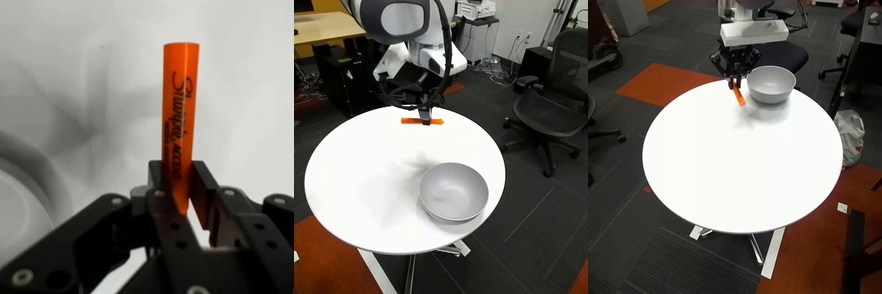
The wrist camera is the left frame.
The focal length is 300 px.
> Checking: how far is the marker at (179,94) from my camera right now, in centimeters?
14.6 cm.
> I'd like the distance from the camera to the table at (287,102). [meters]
0.320 m.
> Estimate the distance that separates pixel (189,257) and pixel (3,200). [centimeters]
26.4 cm.
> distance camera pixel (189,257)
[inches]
3.3 in.
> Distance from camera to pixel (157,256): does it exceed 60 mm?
Yep.
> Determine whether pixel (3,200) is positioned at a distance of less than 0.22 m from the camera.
Nope.
